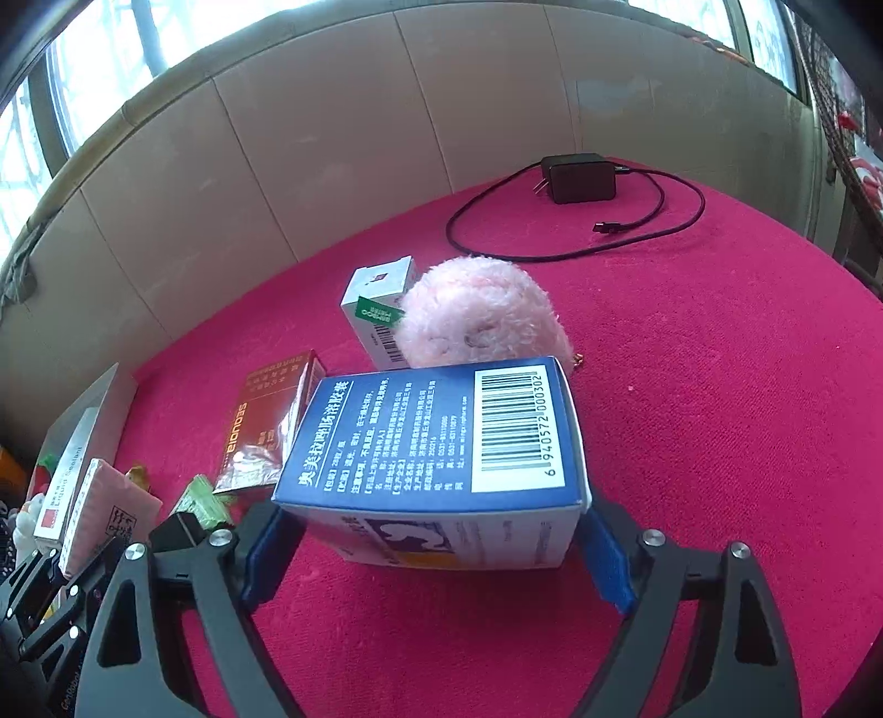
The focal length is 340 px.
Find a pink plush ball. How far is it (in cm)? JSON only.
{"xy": [480, 321], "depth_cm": 10.5}
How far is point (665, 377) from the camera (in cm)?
13.9
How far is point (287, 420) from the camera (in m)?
0.156
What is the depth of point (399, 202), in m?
0.355
